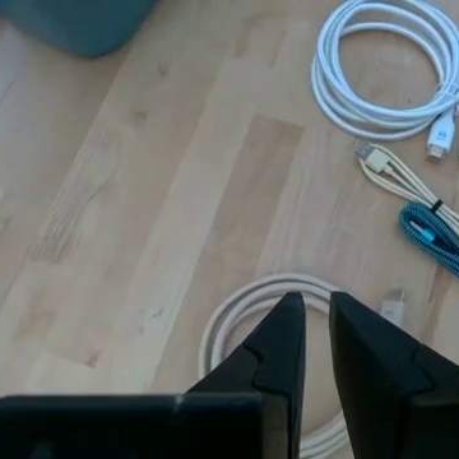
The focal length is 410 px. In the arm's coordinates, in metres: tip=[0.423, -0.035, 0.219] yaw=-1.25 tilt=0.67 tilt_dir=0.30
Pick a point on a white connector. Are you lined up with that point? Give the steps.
White connector: pixel (443, 128)
Spot straight below the gripper: (285, 349)
Error right in the image ≈ 0.139 m
Error up in the image ≈ 0.183 m
Image right, in the arm's axes = (cos(yaw), sin(yaw)) = (cos(-1.25), sin(-1.25)) = (0.315, -0.949)
Image up, in the arm's axes = (-sin(yaw), cos(yaw)) = (0.949, 0.315)
Move = error right × image right + error up × image up = 0.139 × (0.315, -0.949) + 0.183 × (0.949, 0.315) = (0.217, -0.074) m
Goal = tip + move = (0.423, -0.035) + (0.217, -0.074) = (0.640, -0.109) m
Distance to move = √(0.217² + (-0.074)²) = 0.229 m
Lined up (within 0.02 m)? 0.229 ≥ 0.02, so no
